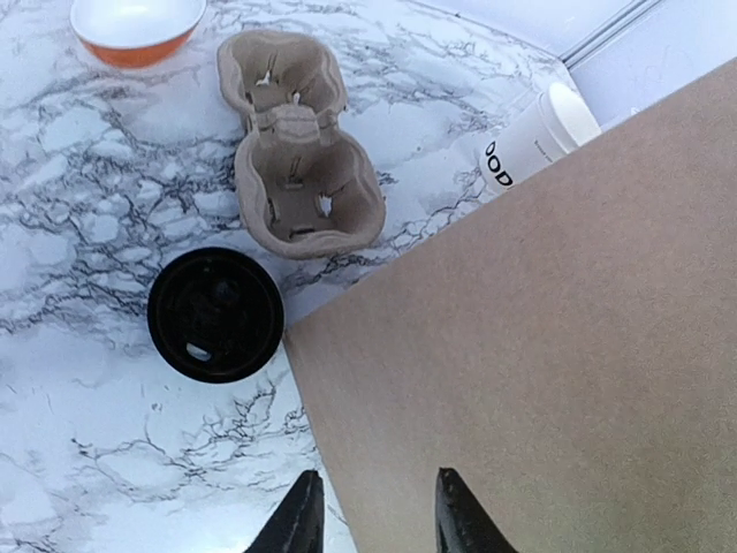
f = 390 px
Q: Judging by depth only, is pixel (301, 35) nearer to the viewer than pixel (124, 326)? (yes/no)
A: No
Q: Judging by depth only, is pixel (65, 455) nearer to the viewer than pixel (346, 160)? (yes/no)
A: Yes
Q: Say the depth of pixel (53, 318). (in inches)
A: Roughly 7.7 inches
